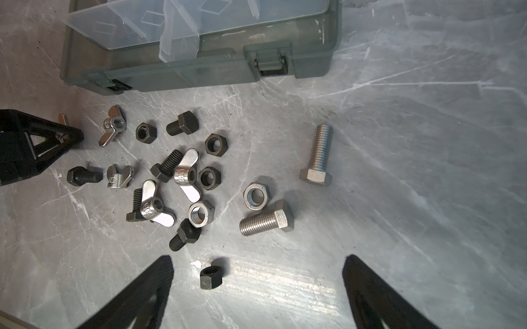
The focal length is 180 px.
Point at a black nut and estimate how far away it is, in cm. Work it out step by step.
Location: (210, 276)
Edge pixels: (199, 277), (222, 277)
Size in pixels = 222 − 199 = 23 px
Physical size ≈ 2.1 cm
Depth = focal length × physical size / size in pixels = 180 × 2.1 / 23 = 16.4 cm
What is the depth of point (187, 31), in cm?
19.9
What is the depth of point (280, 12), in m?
0.183
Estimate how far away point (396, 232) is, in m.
0.153
